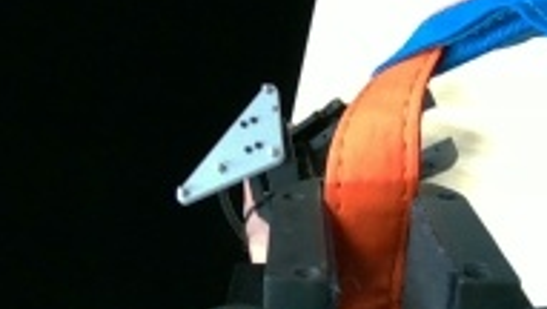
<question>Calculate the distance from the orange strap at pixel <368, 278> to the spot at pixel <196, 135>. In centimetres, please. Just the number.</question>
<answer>119.1</answer>
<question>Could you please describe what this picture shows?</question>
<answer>A strap with an orange section and a blue section runs between dark gripper parts, with a pale triangular plate beside it and a bright white surface and a black area behind.</answer>
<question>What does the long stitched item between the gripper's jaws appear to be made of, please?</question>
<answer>It appears to be made of woven fabric.</answer>
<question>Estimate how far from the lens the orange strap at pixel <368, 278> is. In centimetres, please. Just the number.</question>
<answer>11.2</answer>
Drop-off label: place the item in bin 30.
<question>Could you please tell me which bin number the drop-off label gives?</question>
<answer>The label gives bin 30.</answer>
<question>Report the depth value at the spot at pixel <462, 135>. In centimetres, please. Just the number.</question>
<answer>45.0</answer>
